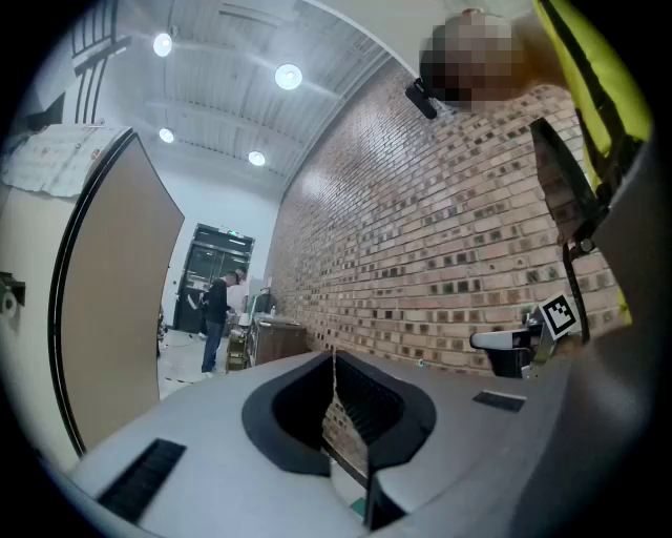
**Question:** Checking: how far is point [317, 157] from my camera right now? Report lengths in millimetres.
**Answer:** Around 2863 mm.

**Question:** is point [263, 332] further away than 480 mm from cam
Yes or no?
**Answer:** Yes.

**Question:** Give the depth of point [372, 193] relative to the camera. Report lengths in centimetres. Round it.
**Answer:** 119 cm from the camera.

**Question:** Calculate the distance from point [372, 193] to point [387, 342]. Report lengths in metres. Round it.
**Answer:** The distance is about 1.08 m.

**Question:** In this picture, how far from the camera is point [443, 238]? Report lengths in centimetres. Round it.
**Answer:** Roughly 67 cm from the viewpoint.

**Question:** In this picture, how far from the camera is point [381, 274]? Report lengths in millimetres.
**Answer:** Maybe 956 mm.

